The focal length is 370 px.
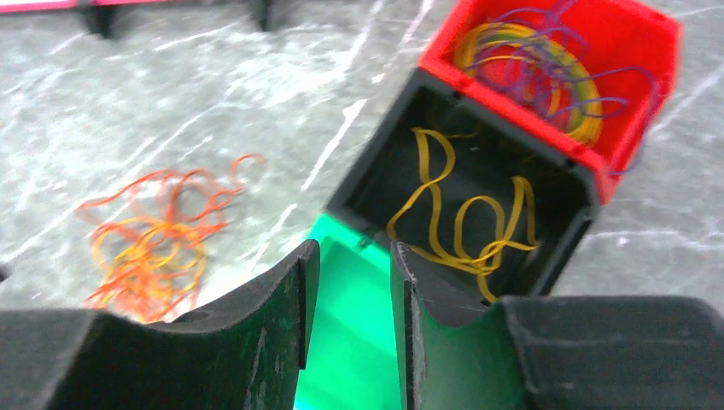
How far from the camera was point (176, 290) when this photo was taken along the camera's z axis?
0.328 meters

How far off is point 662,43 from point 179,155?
0.400 m

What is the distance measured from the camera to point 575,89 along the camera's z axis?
12.57 inches

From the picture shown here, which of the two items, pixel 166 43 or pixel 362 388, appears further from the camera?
pixel 166 43

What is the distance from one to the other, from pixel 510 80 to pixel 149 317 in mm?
385

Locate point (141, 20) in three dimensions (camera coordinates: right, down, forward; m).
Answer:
(-0.217, -0.175, 0.350)

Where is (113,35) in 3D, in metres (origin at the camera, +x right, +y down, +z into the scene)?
(-0.243, -0.160, 0.350)

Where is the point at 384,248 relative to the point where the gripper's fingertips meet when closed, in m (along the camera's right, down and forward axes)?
(0.016, 0.011, 0.098)

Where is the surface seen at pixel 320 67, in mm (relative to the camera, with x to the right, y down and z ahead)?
(-44, -125, 341)

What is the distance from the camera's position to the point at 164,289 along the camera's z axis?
1.077 feet

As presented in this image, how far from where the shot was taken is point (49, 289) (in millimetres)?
333

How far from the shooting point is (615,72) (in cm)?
30.7

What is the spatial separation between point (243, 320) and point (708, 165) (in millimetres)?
414

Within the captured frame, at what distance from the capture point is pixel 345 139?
0.335 meters

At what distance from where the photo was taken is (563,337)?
32 mm

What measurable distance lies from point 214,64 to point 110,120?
11.1cm

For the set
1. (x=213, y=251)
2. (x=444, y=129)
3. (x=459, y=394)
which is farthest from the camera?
(x=213, y=251)

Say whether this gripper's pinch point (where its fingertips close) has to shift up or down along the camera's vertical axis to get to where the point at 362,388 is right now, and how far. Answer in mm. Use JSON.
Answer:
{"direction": "down", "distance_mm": 139}

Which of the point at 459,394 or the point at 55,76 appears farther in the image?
the point at 55,76

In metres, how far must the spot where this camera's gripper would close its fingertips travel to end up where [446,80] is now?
0.158

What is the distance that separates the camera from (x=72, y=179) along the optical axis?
0.340m

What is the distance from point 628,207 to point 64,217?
50.9cm

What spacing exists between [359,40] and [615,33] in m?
0.208

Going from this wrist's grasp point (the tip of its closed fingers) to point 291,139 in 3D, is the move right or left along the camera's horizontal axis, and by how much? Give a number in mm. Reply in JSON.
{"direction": "left", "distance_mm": 64}

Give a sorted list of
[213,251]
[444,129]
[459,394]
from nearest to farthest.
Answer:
[459,394] → [444,129] → [213,251]

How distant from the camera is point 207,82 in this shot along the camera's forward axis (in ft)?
1.126

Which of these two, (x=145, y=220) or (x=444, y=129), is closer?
(x=444, y=129)
